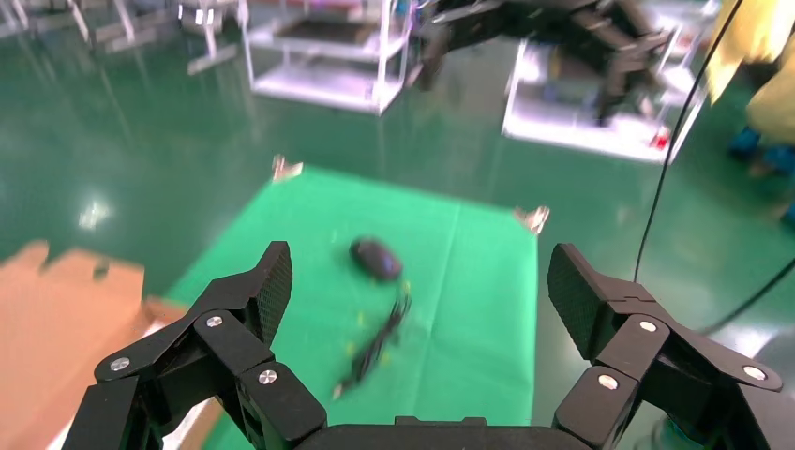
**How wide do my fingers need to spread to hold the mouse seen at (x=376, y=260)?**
54mm.

